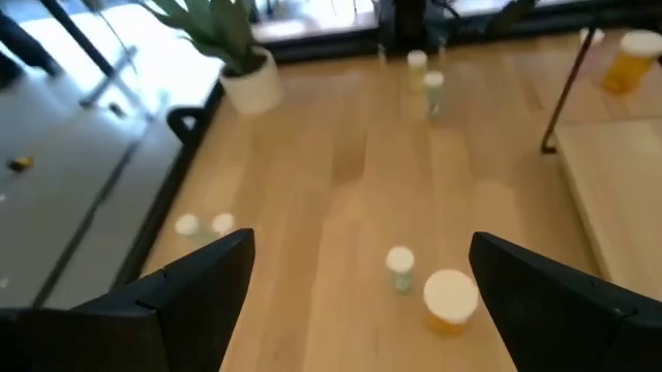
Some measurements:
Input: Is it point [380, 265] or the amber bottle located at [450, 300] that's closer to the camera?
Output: The amber bottle located at [450, 300].
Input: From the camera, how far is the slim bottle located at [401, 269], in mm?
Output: ~319 mm.
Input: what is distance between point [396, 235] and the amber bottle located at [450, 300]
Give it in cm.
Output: ~12.7 cm.
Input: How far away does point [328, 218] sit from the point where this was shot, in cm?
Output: ~43.9 cm.
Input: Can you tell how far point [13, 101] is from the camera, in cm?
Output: ~268.2 cm.
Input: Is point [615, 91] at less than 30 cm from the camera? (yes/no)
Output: No.
